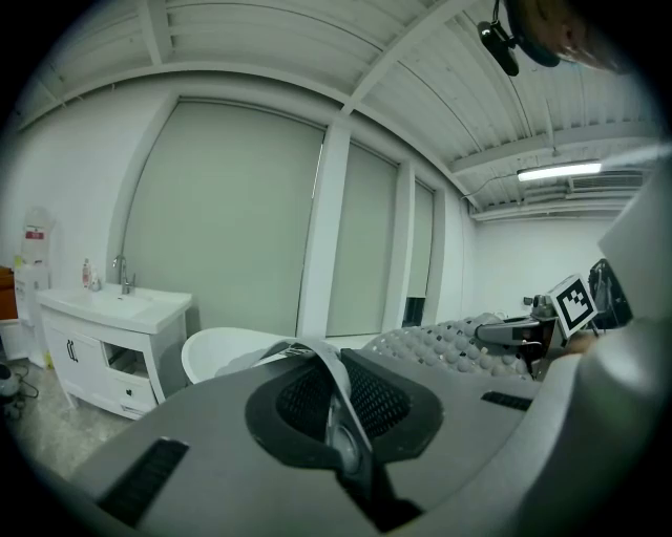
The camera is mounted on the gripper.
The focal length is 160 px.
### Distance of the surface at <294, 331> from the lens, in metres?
It's about 1.30 metres away.

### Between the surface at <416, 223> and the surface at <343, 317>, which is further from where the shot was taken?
The surface at <416, 223> is deeper.

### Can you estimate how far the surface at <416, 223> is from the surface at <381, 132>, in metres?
Somewhere around 1.21 metres.

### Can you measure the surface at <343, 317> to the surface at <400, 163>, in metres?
1.99 metres or so.

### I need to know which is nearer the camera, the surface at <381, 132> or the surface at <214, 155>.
I'd say the surface at <214, 155>.

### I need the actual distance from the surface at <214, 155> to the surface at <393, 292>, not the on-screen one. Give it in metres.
roughly 2.12 metres

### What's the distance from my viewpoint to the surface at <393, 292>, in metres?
1.69 metres.

